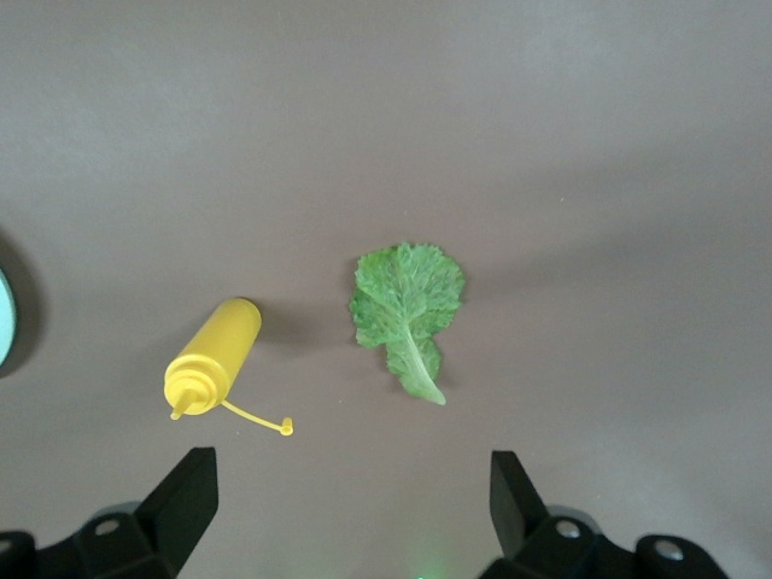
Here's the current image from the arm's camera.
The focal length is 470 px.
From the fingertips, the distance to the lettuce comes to 0.307 meters.
